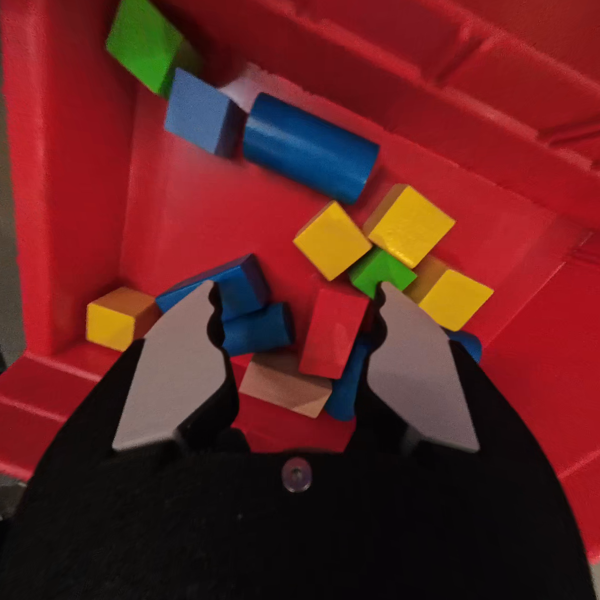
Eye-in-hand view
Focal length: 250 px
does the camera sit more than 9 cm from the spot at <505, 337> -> Yes
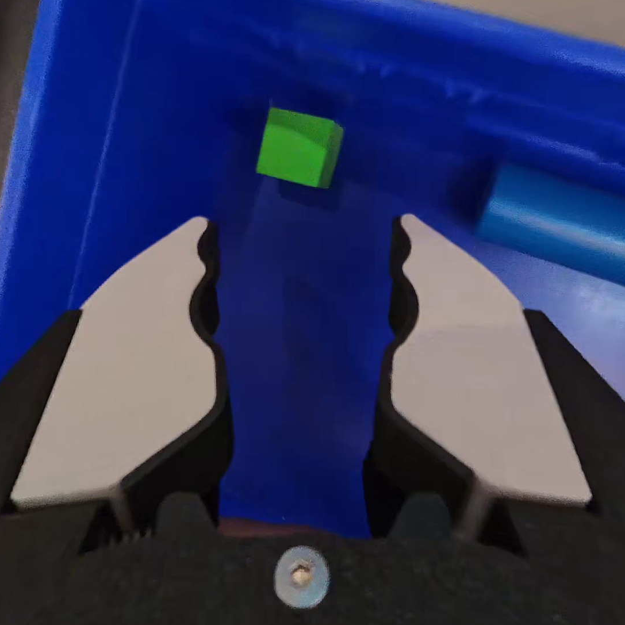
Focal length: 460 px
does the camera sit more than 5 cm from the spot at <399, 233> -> Yes
